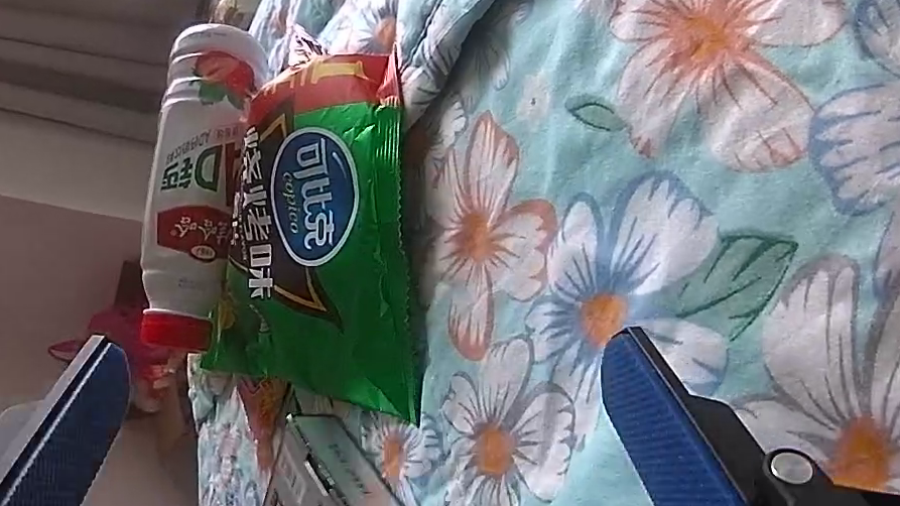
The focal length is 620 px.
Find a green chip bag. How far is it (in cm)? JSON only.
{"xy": [317, 274], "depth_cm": 25.3}
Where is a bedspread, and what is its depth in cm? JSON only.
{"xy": [721, 97], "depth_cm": 12.0}
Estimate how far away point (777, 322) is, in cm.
9.8
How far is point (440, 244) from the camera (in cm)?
22.2
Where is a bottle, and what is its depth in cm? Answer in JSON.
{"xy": [217, 65], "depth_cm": 36.2}
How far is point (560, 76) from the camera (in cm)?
17.1
